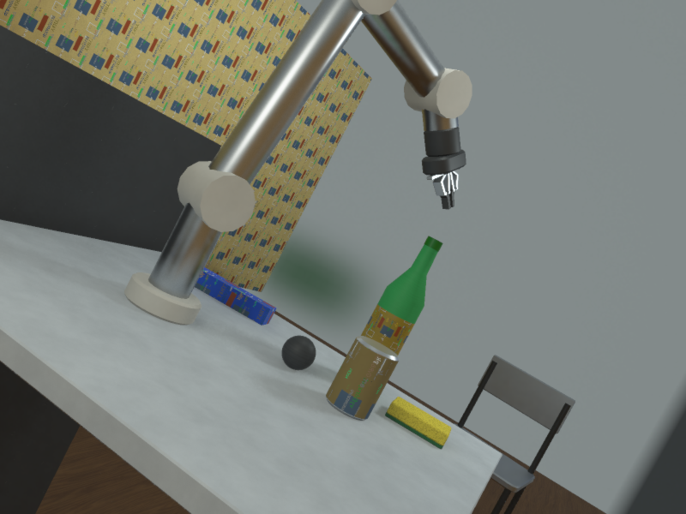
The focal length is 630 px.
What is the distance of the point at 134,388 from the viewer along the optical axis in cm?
66.2

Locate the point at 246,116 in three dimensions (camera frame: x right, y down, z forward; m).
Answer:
(-0.146, -0.212, 0.957)

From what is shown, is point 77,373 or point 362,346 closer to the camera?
point 77,373

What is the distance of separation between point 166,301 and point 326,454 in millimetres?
344

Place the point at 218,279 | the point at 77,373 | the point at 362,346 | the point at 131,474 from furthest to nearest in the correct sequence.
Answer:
the point at 131,474 → the point at 218,279 → the point at 362,346 → the point at 77,373

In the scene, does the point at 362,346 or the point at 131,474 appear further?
the point at 131,474

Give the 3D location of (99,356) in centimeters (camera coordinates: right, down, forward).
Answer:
(-26.8, 11.0, 69.5)

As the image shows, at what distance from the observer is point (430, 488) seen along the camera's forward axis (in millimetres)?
821

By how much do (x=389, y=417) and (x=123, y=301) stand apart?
0.462 metres

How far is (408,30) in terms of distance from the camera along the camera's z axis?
105.1 centimetres

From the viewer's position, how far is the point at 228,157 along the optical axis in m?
0.948

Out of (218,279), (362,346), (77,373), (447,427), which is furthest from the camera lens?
(218,279)

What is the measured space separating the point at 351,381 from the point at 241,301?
37.7 cm

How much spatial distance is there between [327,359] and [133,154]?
566mm

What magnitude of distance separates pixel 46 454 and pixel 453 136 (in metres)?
1.181

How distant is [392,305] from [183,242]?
37.7cm

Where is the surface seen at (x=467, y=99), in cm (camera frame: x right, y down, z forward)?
(23.5, -29.6, 119.0)

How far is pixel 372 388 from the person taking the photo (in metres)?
0.940

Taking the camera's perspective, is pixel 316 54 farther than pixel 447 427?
No

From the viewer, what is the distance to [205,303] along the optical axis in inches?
46.08

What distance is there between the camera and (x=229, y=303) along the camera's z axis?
1242mm

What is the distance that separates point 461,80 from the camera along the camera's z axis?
116.6cm

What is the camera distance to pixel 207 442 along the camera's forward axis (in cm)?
62.8
